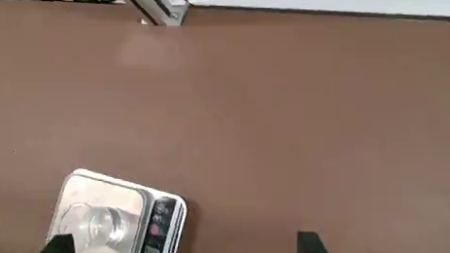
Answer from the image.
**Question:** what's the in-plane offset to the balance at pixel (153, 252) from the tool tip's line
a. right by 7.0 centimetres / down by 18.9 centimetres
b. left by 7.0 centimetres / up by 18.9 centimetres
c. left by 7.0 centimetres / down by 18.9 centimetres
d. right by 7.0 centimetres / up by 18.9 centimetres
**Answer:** c

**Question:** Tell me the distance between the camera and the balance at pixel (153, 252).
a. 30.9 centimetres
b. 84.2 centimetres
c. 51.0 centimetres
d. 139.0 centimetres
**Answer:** c

